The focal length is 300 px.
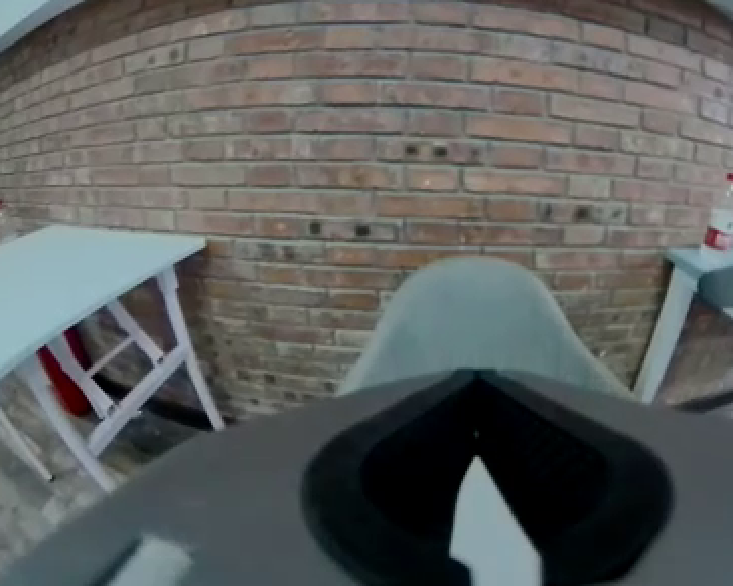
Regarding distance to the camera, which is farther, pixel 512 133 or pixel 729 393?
pixel 729 393

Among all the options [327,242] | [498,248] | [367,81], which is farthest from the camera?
[327,242]

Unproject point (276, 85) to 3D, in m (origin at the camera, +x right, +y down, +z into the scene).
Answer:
(-0.219, -0.425, 0.576)

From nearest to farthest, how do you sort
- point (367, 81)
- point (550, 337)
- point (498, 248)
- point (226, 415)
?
point (550, 337)
point (367, 81)
point (498, 248)
point (226, 415)

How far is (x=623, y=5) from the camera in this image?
0.30 m

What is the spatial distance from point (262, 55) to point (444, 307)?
646 millimetres

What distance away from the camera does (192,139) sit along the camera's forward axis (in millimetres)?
677

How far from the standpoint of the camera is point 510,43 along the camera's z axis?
0.42 meters

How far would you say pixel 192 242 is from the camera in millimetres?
760

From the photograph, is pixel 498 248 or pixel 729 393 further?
pixel 729 393

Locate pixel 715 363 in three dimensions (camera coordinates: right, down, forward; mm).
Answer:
(1228, 360, 662)

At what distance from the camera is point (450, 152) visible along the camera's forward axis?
55.8cm

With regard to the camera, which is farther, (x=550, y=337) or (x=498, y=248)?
(x=498, y=248)

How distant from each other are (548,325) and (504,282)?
0.11m

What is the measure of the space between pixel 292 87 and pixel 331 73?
0.294 ft

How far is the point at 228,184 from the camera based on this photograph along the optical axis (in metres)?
0.70

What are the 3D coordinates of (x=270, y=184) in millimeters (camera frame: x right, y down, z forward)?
(-225, -235, 679)

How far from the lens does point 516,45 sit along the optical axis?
1.384 feet

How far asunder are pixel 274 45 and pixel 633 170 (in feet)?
2.84

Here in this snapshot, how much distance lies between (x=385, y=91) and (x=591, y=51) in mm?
457

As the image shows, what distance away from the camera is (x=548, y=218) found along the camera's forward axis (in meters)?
0.57

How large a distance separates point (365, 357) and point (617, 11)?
87.0 cm

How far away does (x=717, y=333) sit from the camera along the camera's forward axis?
605 millimetres
